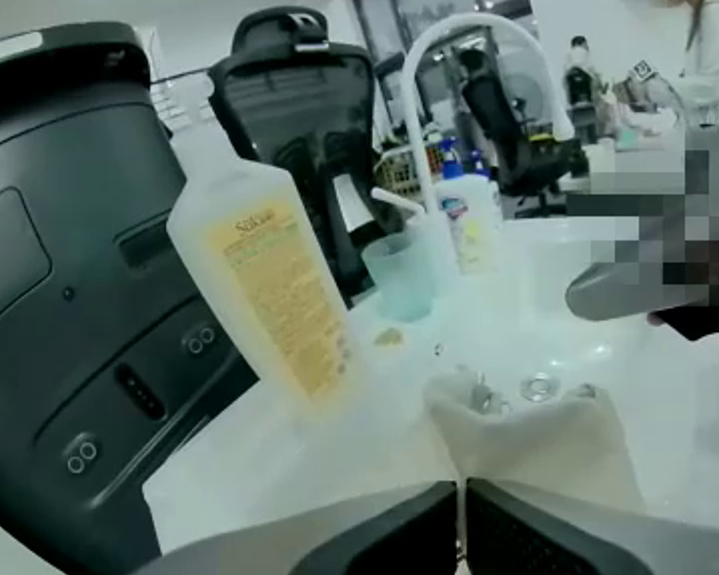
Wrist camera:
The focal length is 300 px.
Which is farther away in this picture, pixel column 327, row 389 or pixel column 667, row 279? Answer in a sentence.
That would be pixel column 327, row 389.
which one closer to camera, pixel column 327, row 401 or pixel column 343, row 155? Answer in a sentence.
That would be pixel column 327, row 401.
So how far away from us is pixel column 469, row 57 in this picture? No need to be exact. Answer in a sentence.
That's 137 centimetres.
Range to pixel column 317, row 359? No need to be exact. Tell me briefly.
28 centimetres, roughly.
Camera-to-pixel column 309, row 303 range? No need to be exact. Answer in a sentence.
I'd estimate 27 centimetres.
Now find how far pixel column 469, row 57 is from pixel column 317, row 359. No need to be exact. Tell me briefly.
Just about 179 centimetres.
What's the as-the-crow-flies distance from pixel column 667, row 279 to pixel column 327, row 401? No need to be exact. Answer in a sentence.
My estimate is 29 centimetres.
